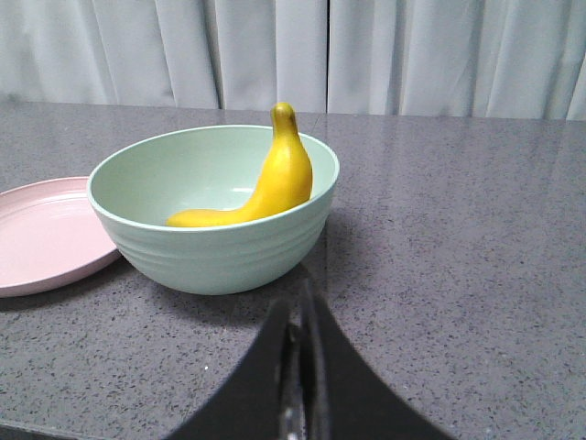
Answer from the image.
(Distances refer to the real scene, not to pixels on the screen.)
The straight-line distance between the spot at pixel (x=294, y=227) and the spot at pixel (x=157, y=97) is 630 millimetres.
The camera is separated from the spot at pixel (x=558, y=60) by 675 millimetres.
Comparing the spot at pixel (x=496, y=135) and the spot at pixel (x=49, y=380), the more distant object is the spot at pixel (x=496, y=135).
The spot at pixel (x=387, y=30) is at a depth of 699 millimetres.
Relative to the camera, the spot at pixel (x=294, y=227) sits at a depth of 307 millimetres.
The z-distance from the camera to the spot at pixel (x=198, y=297) is 371 millimetres.
The camera sees the spot at pixel (x=157, y=97) at a depth of 841 millimetres.
Measured in 3D, the distance from the spot at pixel (x=496, y=135) to the spot at pixel (x=558, y=60) is 144 millimetres.
